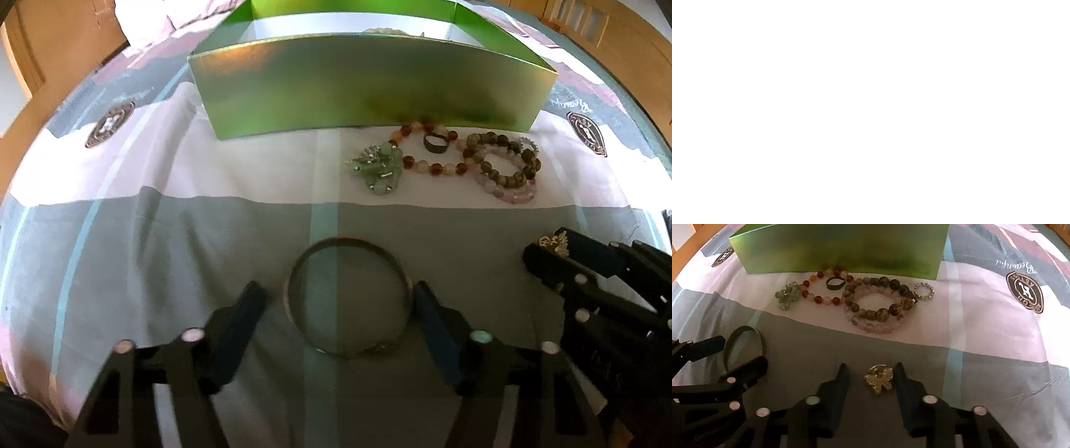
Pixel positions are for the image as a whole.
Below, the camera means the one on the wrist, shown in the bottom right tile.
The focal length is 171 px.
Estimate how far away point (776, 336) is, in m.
0.14
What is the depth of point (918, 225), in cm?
12.6
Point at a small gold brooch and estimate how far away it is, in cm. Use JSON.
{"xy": [879, 380], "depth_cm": 11.9}
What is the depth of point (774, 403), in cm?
11.0
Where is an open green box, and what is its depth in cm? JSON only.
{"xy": [847, 250], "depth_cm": 16.1}
